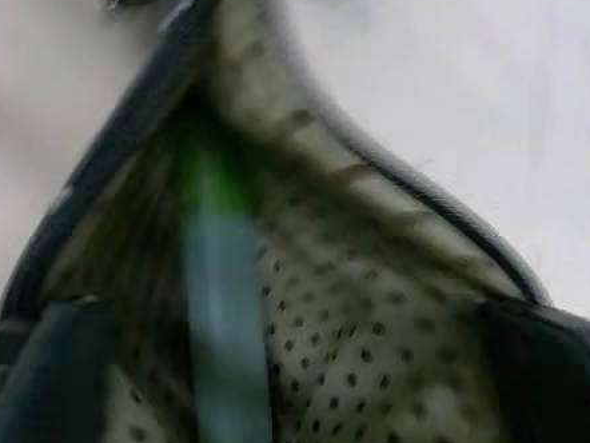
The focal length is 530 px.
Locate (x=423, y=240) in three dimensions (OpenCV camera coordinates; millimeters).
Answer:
(24, 4, 103)

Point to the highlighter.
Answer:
(223, 338)

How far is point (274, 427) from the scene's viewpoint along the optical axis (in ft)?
0.465

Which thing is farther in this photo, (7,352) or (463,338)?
(463,338)

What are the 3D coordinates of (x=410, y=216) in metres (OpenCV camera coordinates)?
(0.022, -0.001, 0.103)

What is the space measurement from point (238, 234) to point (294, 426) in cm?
5.4

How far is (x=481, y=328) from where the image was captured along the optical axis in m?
0.096

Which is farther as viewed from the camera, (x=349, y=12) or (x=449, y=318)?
(x=349, y=12)

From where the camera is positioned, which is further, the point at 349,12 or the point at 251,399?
the point at 349,12

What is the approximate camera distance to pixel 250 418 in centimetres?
13.1

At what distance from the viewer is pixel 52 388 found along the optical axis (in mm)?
63

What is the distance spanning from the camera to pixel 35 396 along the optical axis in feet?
0.190

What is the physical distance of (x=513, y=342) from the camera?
0.296 ft

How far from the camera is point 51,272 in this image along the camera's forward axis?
8.6 centimetres

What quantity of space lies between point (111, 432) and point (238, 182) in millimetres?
78

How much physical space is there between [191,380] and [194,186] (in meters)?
0.052

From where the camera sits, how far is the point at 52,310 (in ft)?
0.251
